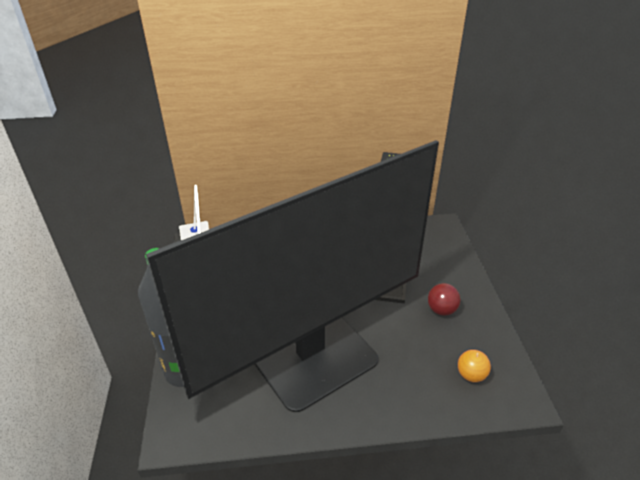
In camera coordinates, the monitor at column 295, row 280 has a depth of 0.91 m.
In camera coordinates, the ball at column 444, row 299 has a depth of 1.14 m.
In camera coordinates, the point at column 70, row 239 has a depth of 2.34 m.
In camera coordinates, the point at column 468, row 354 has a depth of 1.03 m.
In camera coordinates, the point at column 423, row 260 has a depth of 1.32 m.
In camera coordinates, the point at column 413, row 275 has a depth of 1.13 m.
